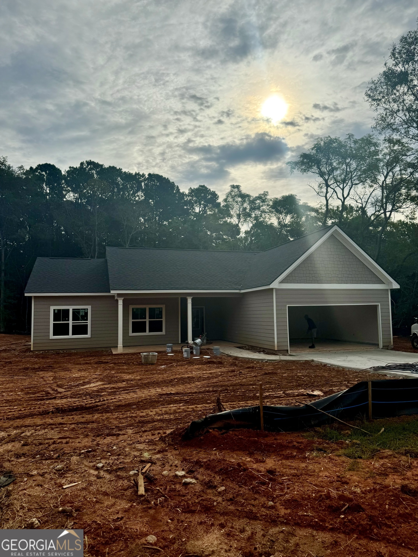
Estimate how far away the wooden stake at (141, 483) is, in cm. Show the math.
Edge pixels: (140, 472), (140, 495)
Physical size ≈ 24.4 cm
Apparent size = 495 − 472 = 23 px
Focal length ≈ 340 px
Depth = focal length × physical size / apparent size = 340 × 24.4 / 23 = 360.7 cm
